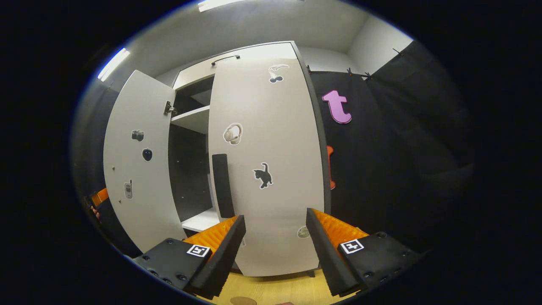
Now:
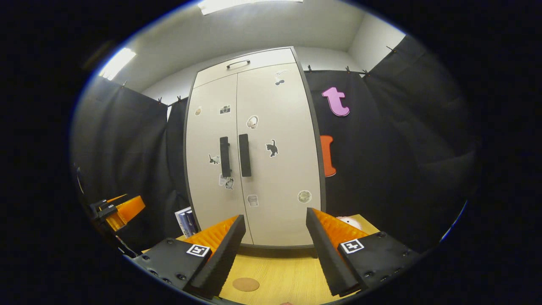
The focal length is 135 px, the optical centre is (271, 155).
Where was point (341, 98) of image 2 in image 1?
[343, 103]
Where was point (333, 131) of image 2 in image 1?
[333, 141]
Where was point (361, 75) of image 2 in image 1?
[364, 78]
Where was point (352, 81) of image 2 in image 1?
[354, 85]
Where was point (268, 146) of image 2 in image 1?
[258, 170]
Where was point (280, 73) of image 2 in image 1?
[276, 68]
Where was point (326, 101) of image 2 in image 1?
[327, 106]
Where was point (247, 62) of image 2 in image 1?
[236, 57]
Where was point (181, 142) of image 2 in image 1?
hidden
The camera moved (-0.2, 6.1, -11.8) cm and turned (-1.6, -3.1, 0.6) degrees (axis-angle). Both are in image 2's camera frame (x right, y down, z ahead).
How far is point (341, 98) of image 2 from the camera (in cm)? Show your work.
Same point in image 1: (343, 103)
Lens distortion: too large to triangulate
Estimated depth ≈ 89.8 cm
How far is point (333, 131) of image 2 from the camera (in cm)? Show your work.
Same point in image 1: (333, 141)
Lens distortion: too large to triangulate
Estimated depth ≈ 89.6 cm
